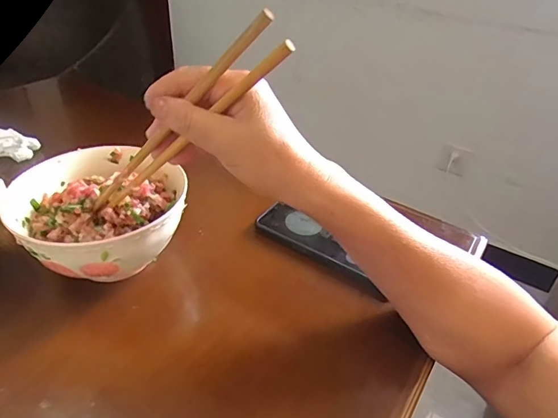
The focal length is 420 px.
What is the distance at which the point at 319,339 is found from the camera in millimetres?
349

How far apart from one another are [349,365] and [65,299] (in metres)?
0.255

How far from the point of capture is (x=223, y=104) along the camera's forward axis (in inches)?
10.86

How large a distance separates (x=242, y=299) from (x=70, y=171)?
0.214 metres

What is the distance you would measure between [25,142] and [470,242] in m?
0.575

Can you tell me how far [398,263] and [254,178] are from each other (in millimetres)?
120

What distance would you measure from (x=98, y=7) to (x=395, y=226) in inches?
64.96

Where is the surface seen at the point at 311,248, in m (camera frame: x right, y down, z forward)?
(0.033, 0.040, 0.423)

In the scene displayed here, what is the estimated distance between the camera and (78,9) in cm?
154.4

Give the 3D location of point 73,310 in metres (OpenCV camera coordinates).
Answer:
(-0.178, 0.088, 0.361)

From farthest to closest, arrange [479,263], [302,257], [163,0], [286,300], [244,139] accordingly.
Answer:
[163,0], [302,257], [286,300], [479,263], [244,139]

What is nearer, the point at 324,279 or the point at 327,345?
the point at 327,345

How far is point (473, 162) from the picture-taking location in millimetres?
1431

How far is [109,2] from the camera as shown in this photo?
1.555 m

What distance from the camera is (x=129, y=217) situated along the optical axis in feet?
1.191

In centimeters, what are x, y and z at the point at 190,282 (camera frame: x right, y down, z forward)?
(-8.3, 6.9, 39.3)

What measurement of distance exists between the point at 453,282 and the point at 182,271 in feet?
0.798

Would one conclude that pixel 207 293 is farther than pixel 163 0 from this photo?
No

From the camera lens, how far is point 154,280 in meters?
0.397

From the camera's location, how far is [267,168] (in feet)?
0.913

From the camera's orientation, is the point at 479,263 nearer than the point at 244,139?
No

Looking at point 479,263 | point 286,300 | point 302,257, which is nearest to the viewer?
point 479,263

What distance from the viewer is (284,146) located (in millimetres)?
274
